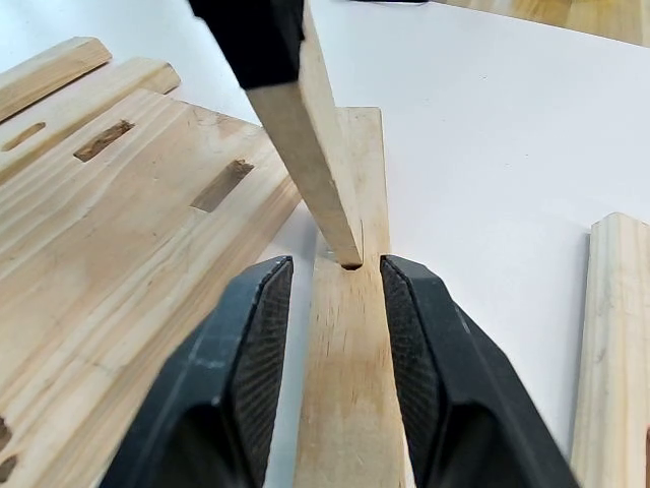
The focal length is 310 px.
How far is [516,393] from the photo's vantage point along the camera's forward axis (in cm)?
5.7

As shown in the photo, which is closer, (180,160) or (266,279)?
(266,279)

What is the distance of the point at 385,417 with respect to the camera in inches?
4.03

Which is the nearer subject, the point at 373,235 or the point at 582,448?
the point at 582,448

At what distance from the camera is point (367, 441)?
0.324ft

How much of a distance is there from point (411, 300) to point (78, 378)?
125 mm

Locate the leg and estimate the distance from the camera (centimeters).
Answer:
(350,406), 10.5 centimeters

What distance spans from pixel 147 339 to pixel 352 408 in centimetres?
8.3

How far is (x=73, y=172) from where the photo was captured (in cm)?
17.4

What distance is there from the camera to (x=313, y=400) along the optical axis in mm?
108

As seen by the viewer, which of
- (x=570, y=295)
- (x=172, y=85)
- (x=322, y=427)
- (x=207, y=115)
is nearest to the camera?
(x=322, y=427)

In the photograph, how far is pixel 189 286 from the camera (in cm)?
13.2

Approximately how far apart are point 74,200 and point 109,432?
0.393 feet

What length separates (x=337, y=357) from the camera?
11.5cm

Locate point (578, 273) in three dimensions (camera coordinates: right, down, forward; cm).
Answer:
(12.1, 1.1, 15.2)

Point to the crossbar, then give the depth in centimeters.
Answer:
(309, 153), 7.1 centimeters

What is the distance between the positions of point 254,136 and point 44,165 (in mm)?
123

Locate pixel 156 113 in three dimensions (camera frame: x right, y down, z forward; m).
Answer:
(-0.116, -0.091, 0.203)

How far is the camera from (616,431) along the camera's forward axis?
0.335 ft
